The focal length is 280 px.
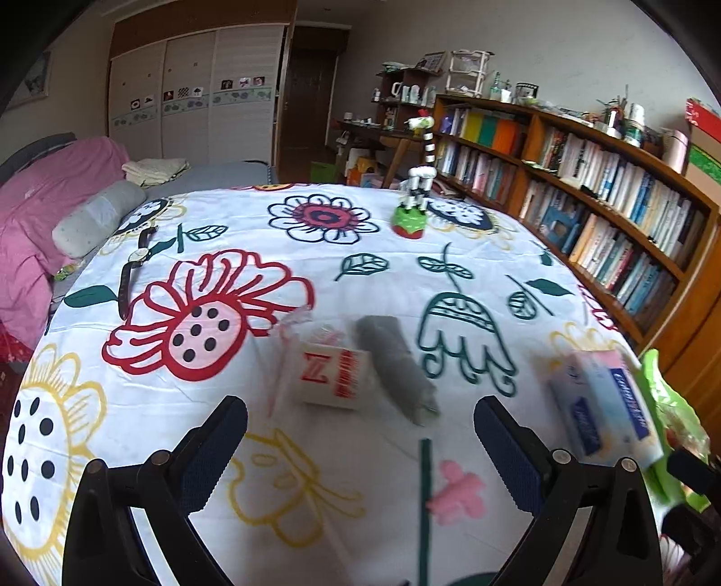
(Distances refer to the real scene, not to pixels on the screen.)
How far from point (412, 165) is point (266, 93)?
2.208 m

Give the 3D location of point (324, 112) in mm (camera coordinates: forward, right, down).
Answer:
(4023, -701, -3743)

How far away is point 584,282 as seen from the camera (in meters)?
0.740

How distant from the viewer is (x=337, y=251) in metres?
0.303

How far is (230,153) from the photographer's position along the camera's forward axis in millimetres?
2653

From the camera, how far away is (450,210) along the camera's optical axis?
459 mm

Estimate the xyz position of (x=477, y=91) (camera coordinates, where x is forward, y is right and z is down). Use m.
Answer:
(1.032, 0.621, -1.227)

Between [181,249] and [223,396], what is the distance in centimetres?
21.0

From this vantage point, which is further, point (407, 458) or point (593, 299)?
point (593, 299)

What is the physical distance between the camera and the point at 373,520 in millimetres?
125

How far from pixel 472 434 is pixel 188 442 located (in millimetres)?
173

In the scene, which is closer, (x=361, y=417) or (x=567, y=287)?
(x=361, y=417)

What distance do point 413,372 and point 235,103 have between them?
361.3cm

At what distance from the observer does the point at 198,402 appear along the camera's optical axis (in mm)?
157

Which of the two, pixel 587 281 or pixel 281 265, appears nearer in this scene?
pixel 281 265

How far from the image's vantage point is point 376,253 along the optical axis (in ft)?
1.026

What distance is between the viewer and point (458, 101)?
1.157 m

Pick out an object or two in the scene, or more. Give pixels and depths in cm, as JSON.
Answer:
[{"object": "rolled grey cloth", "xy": [397, 365], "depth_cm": 18.2}, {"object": "striped giraffe toy", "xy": [416, 189], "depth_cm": 32.3}, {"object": "table", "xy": [315, 496], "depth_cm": 13.2}, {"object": "wristwatch", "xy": [134, 261], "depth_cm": 23.8}]
